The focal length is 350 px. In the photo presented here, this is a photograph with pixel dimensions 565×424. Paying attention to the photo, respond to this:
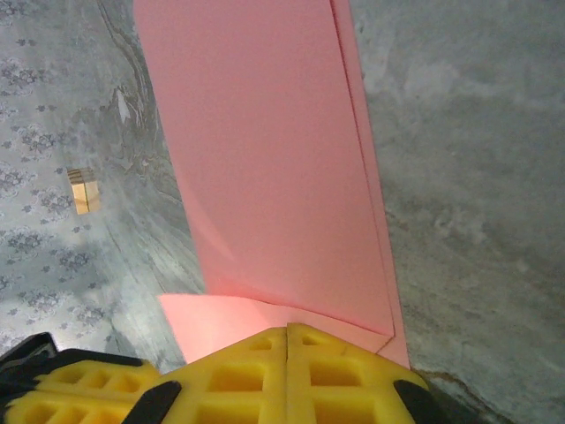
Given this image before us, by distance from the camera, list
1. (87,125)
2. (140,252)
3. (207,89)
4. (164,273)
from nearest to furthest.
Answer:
(207,89)
(164,273)
(140,252)
(87,125)

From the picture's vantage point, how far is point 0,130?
0.585 meters

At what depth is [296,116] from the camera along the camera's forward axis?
0.241 ft

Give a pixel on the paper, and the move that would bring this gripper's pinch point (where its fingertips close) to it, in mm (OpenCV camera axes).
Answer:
(266, 159), offset (-5, -49, -6)

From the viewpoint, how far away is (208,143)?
0.111 meters

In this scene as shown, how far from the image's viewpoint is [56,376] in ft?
0.461

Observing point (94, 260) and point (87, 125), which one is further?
point (94, 260)

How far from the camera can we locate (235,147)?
9.8cm

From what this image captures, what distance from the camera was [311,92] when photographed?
0.068 meters

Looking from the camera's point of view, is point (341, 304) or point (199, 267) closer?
point (341, 304)

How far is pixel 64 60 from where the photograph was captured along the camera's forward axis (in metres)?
0.326

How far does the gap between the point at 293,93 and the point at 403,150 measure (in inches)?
1.13

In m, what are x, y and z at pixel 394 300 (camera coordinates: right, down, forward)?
(0.021, 0.017, 0.065)

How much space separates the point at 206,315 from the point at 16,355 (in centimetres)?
10.3

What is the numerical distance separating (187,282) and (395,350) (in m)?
0.129

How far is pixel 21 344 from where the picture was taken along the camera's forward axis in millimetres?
173

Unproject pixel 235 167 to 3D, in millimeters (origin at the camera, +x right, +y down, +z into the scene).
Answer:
(-14, -13, 101)

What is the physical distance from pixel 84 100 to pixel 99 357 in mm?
223
